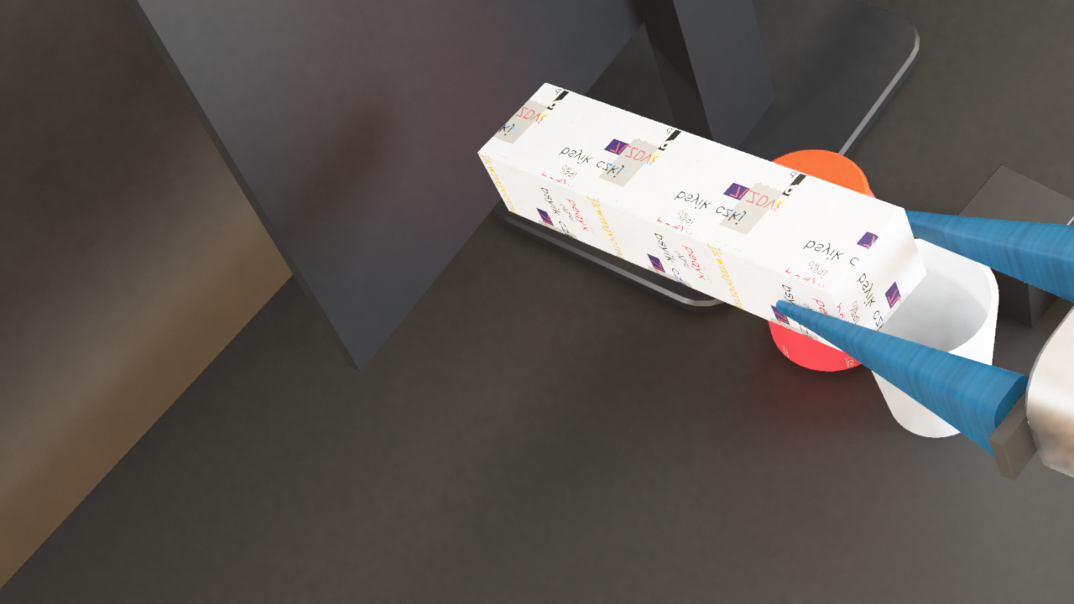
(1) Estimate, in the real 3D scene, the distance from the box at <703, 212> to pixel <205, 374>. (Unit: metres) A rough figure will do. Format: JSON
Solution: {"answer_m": 0.45}
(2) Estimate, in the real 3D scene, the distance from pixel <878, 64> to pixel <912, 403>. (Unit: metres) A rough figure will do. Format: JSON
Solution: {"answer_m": 0.24}
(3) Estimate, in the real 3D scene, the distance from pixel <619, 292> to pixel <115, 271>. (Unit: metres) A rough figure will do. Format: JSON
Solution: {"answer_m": 0.28}
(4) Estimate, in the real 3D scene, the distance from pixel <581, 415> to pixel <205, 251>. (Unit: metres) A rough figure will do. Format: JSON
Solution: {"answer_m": 0.27}
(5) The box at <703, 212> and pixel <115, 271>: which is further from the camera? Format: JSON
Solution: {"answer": "pixel <115, 271>"}
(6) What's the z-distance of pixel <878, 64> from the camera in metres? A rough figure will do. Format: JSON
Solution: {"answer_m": 1.11}
